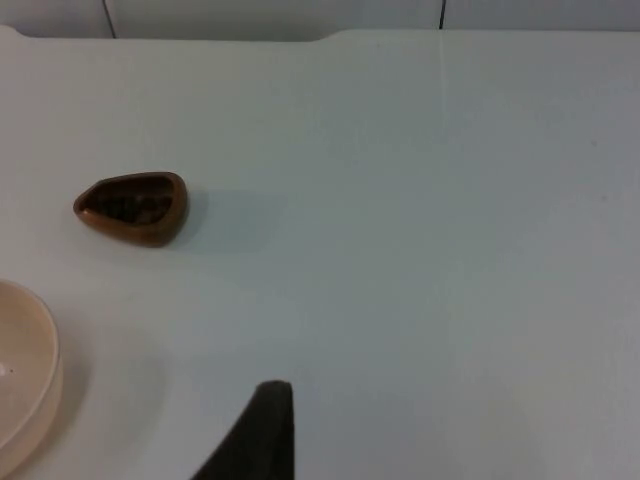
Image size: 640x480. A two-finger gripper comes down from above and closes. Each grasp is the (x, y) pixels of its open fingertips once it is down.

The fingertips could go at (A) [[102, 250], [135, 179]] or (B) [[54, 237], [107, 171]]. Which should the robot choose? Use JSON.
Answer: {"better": "A", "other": "slips"}

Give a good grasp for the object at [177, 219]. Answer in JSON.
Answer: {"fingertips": [[153, 253], [191, 187]]}

